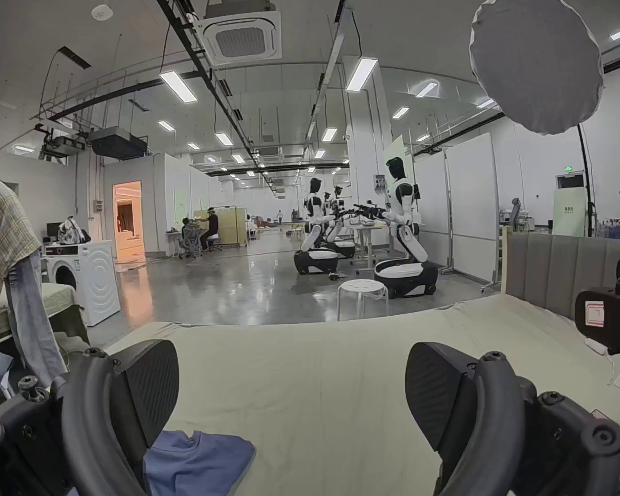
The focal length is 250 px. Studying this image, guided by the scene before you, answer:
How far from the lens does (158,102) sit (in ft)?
21.125

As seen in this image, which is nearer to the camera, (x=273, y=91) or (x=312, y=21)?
(x=312, y=21)

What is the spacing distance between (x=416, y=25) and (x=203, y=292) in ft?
22.901

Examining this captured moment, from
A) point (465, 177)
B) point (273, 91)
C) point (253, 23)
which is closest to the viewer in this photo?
point (253, 23)

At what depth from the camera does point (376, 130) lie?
602.6 cm

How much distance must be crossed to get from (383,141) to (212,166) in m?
5.905

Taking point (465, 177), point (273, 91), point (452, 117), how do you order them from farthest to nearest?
point (452, 117) → point (273, 91) → point (465, 177)

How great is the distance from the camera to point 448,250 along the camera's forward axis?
11.374 ft

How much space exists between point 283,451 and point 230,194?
848.2 cm

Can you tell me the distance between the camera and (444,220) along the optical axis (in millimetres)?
3538

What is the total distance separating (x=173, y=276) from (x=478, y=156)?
5337mm

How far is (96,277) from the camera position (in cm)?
194.9

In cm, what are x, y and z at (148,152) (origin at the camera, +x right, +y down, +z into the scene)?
(-504.4, -294.9, 638.6)

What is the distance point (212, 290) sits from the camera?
11.517 feet

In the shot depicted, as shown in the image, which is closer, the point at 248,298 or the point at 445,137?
the point at 248,298

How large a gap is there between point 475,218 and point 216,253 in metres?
6.485

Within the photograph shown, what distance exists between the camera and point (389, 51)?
5.106 metres

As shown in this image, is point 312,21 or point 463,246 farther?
point 312,21

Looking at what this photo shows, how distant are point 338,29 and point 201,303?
4.955 metres

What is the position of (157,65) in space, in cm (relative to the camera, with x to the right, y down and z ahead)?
(-350.6, -422.5, 405.8)

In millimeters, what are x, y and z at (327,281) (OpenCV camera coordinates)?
(255, 503, 3707)

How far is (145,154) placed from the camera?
627.1 centimetres

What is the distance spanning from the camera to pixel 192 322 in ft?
7.512
